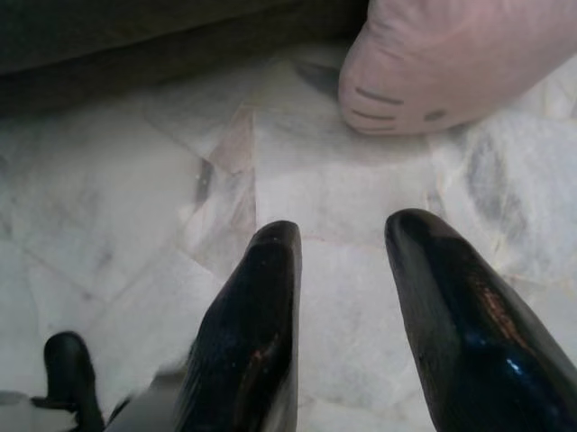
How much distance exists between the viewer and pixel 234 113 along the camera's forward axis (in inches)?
28.19

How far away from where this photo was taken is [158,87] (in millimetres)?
742

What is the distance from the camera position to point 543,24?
458 millimetres

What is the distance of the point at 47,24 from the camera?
15.39 inches

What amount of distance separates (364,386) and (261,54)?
0.668 metres

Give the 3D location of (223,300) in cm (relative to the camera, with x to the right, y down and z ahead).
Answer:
(-1.2, 1.6, 6.5)

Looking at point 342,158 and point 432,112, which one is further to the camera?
point 342,158

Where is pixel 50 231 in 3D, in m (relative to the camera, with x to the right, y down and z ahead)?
(-0.437, 0.041, 0.664)

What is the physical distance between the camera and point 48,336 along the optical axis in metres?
0.632

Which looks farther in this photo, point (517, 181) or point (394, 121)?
point (517, 181)

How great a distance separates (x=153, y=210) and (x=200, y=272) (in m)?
0.146

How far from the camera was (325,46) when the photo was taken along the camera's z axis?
0.755 metres

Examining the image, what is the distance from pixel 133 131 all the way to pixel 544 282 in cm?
83.7

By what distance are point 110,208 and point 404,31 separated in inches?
22.38

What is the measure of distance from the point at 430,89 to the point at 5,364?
2.703ft

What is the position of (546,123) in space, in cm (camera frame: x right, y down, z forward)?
(51.7, -17.1, 72.4)

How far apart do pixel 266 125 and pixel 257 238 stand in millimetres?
651

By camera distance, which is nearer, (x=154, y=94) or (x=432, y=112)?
(x=432, y=112)

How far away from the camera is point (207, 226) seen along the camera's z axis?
0.671 meters

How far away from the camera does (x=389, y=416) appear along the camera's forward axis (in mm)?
621

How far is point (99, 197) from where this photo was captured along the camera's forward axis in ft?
2.234
